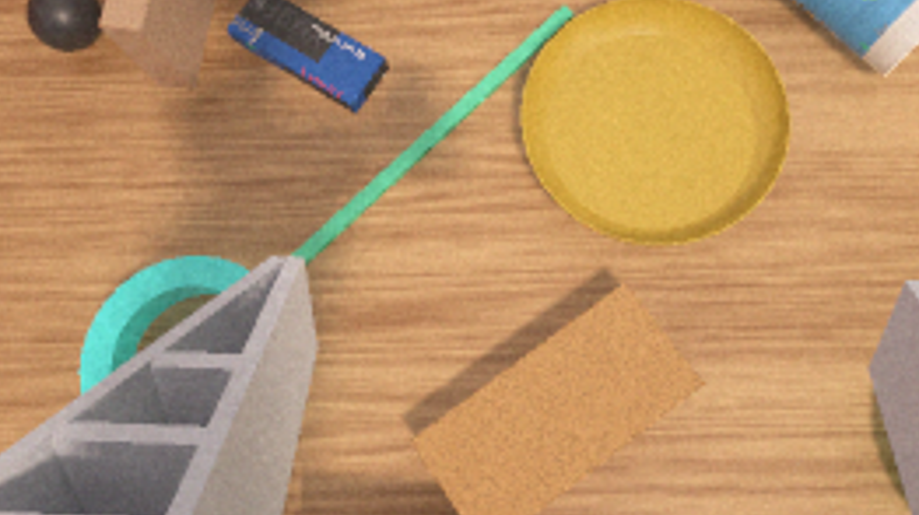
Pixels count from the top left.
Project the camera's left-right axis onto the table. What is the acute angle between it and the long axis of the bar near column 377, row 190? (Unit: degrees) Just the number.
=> 44
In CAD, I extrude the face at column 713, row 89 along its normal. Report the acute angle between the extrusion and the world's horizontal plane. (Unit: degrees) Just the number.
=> 90
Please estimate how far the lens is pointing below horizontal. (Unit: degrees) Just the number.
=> 76
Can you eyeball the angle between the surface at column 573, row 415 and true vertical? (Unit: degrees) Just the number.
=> 90
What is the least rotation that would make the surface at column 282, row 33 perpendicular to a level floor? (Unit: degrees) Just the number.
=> 89
